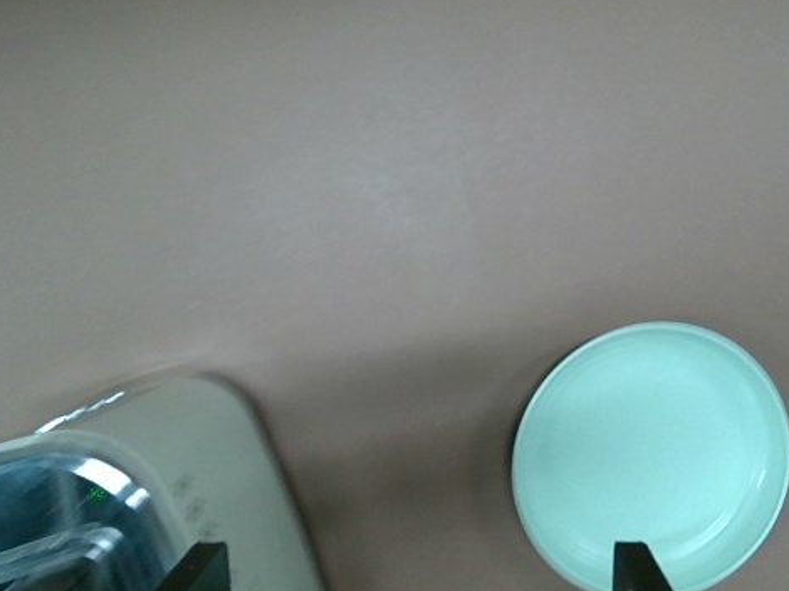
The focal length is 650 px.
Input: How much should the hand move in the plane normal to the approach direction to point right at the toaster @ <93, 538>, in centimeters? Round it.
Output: left 15, then down 4
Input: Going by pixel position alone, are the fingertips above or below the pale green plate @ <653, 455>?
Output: below
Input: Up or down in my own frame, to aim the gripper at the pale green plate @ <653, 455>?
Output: down
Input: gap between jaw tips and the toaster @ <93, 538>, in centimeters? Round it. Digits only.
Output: 19
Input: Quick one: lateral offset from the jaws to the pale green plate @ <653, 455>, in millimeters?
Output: right 146
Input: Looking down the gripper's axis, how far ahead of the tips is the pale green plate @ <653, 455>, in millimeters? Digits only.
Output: 299
